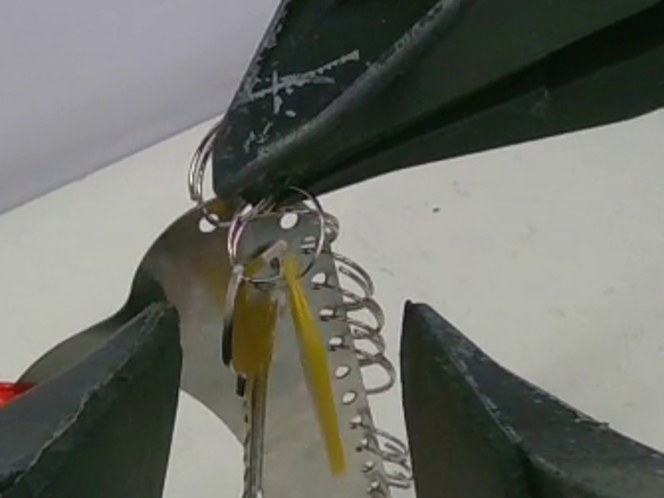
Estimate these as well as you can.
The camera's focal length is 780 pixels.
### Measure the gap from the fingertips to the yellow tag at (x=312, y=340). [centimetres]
0.7 cm

